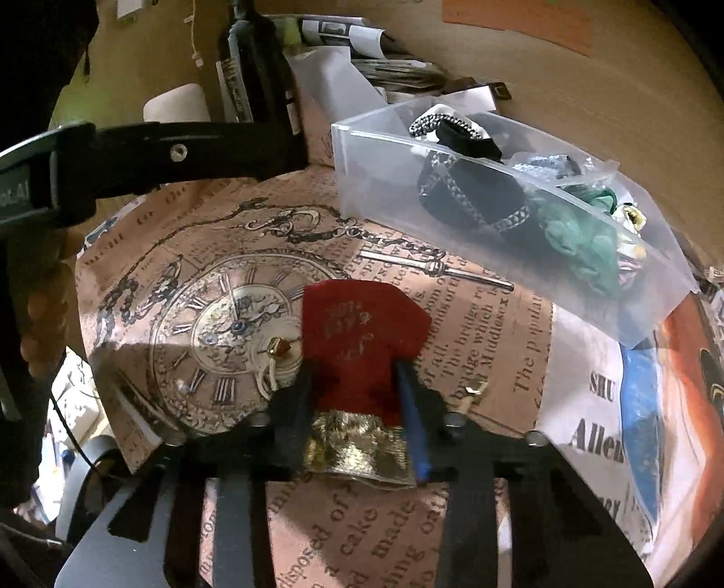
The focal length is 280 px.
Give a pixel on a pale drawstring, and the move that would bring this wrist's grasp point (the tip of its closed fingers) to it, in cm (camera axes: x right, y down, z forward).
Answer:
[271,376], offset (-4.1, 0.0, -0.3)

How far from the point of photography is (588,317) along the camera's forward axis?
13.5 centimetres

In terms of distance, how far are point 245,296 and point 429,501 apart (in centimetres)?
14.8

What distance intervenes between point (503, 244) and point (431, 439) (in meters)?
0.129

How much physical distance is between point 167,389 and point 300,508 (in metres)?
0.095

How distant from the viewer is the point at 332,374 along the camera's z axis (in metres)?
0.111

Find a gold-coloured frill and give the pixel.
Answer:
[362, 448]

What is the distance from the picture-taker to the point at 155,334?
14.5 centimetres

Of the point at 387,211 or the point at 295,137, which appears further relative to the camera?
the point at 295,137

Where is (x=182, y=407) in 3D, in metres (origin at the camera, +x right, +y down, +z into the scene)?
(-0.089, 0.056, 0.116)

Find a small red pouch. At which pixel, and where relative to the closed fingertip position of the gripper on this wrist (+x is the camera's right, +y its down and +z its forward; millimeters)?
(357, 334), offset (0, -22, -11)

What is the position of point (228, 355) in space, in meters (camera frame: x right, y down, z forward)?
(-0.067, 0.029, 0.135)

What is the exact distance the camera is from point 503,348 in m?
0.133

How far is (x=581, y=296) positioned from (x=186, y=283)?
26.3cm

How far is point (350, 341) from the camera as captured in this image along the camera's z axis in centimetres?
11.8

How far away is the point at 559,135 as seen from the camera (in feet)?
0.799

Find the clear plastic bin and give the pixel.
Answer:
[357, 172]

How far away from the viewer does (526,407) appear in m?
0.109

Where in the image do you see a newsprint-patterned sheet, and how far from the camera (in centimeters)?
(475,325), 14.6 centimeters

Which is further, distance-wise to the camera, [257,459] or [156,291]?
[156,291]

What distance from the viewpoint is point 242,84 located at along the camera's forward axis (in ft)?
0.693

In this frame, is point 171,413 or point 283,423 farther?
point 171,413
